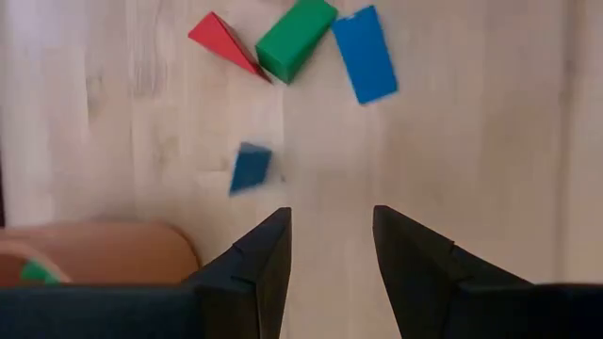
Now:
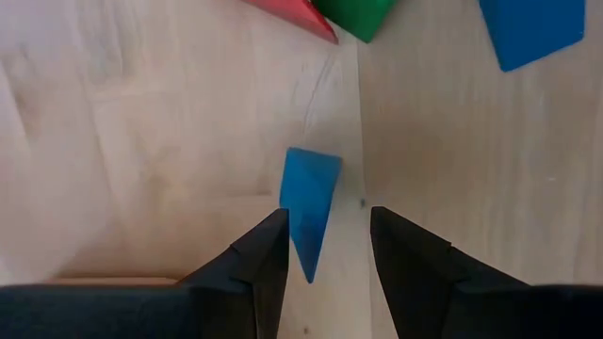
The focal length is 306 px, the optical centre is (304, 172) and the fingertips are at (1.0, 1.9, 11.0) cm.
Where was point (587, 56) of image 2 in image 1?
[405, 99]
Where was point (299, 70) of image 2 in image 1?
[252, 99]
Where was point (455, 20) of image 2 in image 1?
[335, 76]
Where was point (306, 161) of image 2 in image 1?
[249, 149]
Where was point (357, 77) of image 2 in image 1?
[282, 105]
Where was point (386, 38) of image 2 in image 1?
[299, 83]
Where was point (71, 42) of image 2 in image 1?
[127, 74]
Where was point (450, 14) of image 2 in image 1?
[332, 73]
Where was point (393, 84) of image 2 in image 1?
[302, 109]
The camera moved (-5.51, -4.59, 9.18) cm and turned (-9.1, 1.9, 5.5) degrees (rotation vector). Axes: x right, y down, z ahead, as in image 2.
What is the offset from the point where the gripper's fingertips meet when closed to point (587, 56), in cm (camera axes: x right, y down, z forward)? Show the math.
In image 1: (405, 99)
Lens distortion: small
With the camera's turn undone = (405, 99) rotated by (9.1, -1.9, -5.5) degrees = (389, 37)
Disparity in x = 389 - 587 = -198 px
Pixels from centre = 389 - 304 = 85 px
Depth = (focal length * move right - pixels from centre * move ahead) / disparity = (306 * (-5.51) - 85 * 9.18) / (-198) = (-1686.06 - 780.3) / (-198) = -2466.36 / (-198) = 12.5 cm
Right of the camera ≈ 11.7 cm
Down from the camera ≈ -4.8 cm
From the fingertips = (right, down, depth) - fingertips = (11.7, -4.8, 12.5) - (1.0, 1.9, 11.0) = (10.7, -6.7, 1.5) cm
Between the fingers? no
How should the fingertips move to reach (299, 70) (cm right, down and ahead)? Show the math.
In image 1: (252, 99)
Lens distortion: small
With the camera's turn undone = (252, 99) rotated by (9.1, -1.9, -5.5) degrees = (229, 51)
Disparity in x = 229 - 299 = -70 px
Pixels from centre = 229 - 304 = -75 px
Depth = (focal length * move right - pixels from centre * move ahead) / disparity = (306 * (-5.51) - (-75) * 9.18) / (-70) = (-1686.06 - (-688.5)) / (-70) = -997.56 / (-70) = 14.3 cm
Right of the camera = (x - centre x) * depth / focal length = (299 - 304) * 14.3 / 306 = -0.2 cm
Down from the camera = (y - centre y) * depth / focal length = (70 - 172) * 14.3 / 306 = -4.8 cm
From the fingertips = (right, down, depth) - fingertips = (-0.2, -4.8, 14.3) - (1.0, 1.9, 11.0) = (-1.2, -6.7, 3.3) cm
Between the fingers? no
